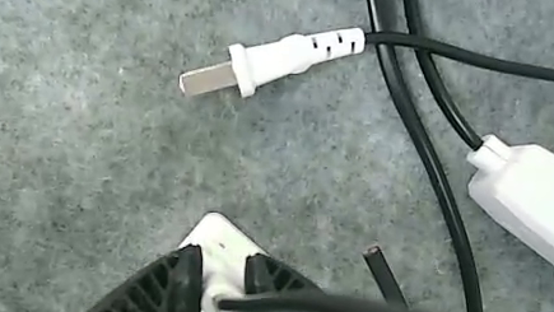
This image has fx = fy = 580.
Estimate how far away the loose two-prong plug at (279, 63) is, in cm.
18.5
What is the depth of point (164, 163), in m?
0.195
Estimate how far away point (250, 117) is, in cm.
19.1
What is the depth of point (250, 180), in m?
0.193
